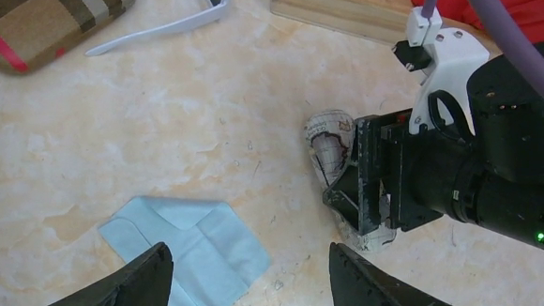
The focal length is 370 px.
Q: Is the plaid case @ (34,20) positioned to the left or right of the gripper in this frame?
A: Left.
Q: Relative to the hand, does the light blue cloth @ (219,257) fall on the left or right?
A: Left.
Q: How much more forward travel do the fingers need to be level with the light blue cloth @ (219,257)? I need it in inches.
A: 4.2 inches.
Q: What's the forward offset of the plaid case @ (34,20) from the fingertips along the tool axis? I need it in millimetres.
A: 237 millimetres.
